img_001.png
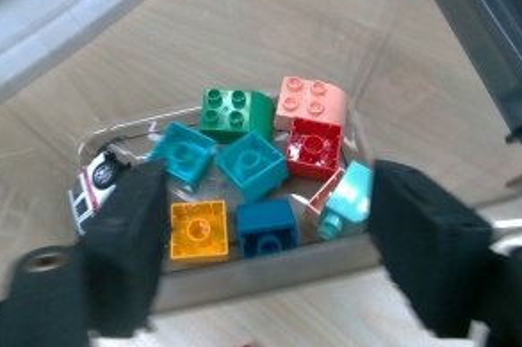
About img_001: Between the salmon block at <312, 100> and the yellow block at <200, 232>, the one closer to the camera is the yellow block.
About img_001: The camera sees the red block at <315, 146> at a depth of 24.5 cm.
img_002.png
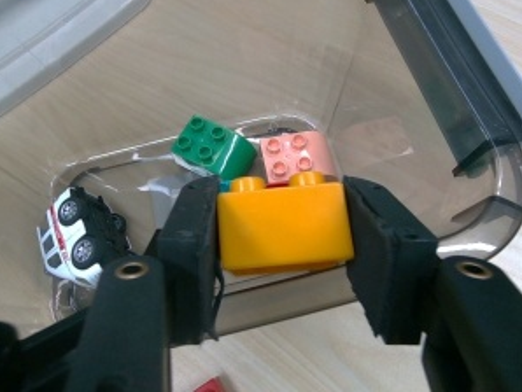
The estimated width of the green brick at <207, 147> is 2.9 cm.
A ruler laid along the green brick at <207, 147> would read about 5.1 cm.
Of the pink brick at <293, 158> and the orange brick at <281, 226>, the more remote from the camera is the pink brick.
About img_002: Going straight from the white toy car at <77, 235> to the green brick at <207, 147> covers 9.2 cm.
